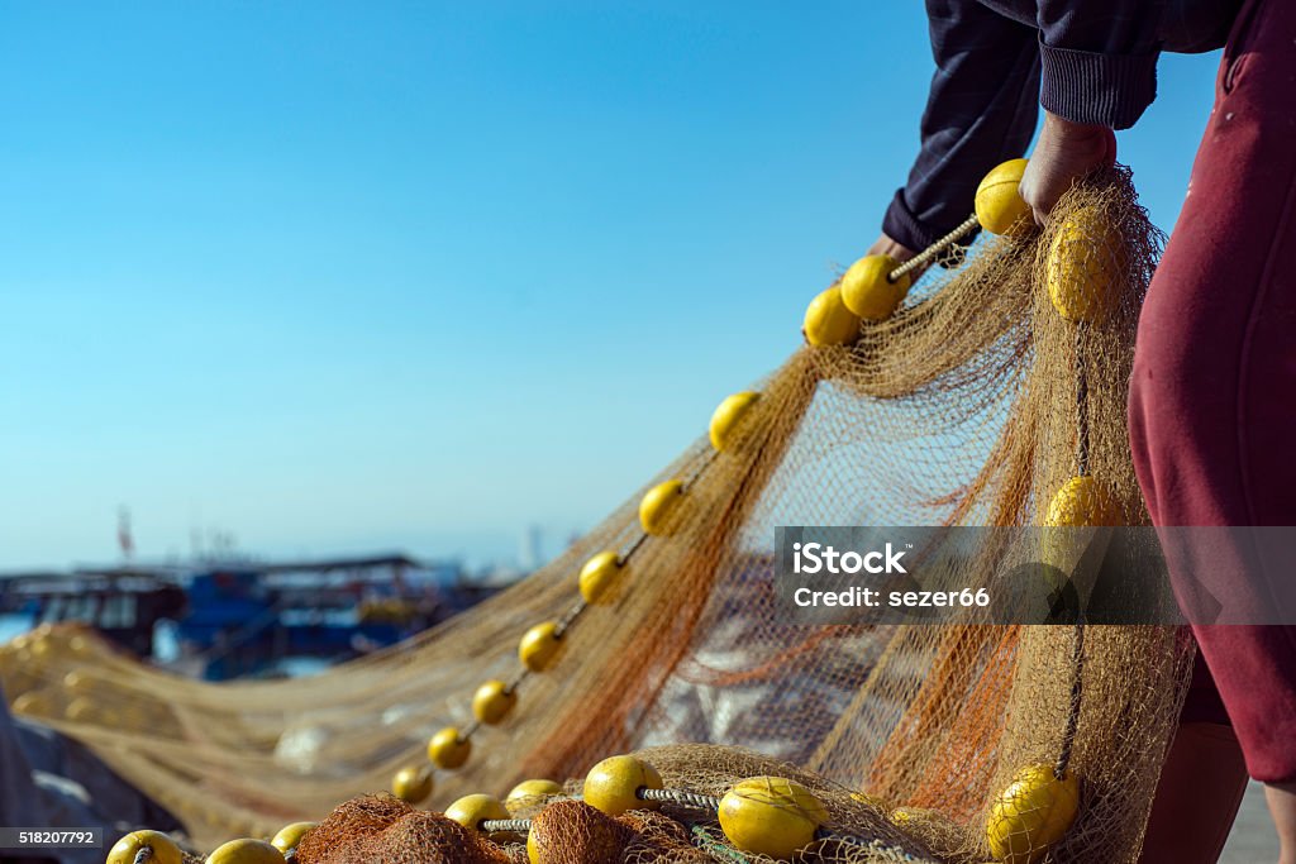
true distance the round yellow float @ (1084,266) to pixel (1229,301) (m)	0.23
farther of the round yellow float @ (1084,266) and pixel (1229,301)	round yellow float @ (1084,266)
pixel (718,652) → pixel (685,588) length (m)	0.11
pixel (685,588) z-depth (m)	2.06
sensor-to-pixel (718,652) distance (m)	2.11
